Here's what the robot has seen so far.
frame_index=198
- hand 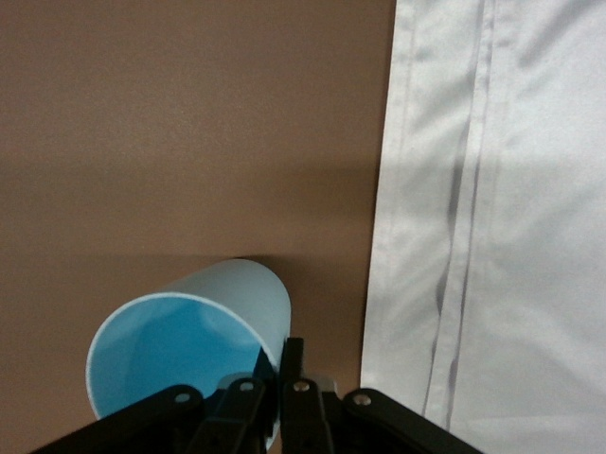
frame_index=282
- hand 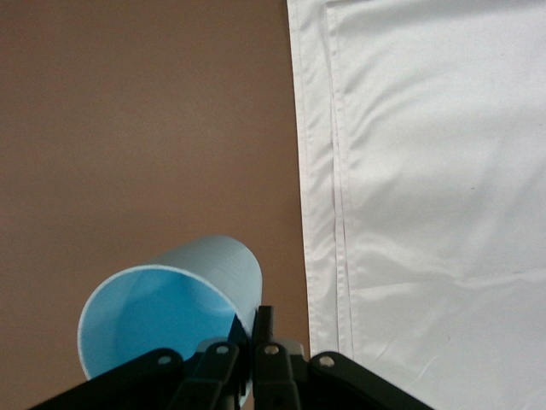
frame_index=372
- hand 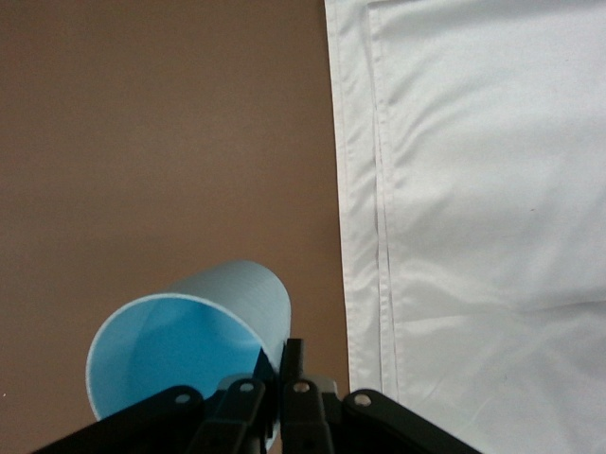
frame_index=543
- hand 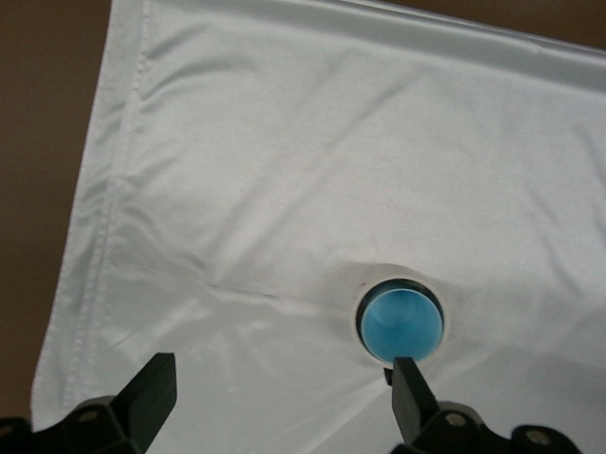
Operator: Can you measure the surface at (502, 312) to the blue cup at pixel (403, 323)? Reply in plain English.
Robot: roughly 0.155 m
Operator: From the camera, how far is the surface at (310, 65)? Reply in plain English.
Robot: Approximately 0.439 m.
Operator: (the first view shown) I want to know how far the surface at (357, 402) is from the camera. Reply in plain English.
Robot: About 0.109 m.
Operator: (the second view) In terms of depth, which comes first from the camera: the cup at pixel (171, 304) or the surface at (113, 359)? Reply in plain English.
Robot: I'd say the surface at (113, 359).
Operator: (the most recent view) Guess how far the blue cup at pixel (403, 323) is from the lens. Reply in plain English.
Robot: I'd estimate 0.354 m.
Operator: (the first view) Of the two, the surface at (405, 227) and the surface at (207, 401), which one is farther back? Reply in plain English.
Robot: The surface at (405, 227), it's more distant.
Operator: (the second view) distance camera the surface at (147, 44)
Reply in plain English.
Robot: 0.405 m from the camera.
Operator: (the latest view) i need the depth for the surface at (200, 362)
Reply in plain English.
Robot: I'd estimate 0.480 m.
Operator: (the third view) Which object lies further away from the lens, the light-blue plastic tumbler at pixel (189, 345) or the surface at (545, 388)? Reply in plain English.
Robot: The surface at (545, 388) is the more distant one.
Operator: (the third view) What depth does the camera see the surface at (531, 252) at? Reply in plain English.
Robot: It's roughly 0.417 m from the lens.
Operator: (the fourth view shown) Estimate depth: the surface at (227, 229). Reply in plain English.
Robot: About 0.464 m.
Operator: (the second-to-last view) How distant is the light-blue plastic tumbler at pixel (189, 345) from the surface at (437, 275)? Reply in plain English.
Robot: It's about 0.323 m.
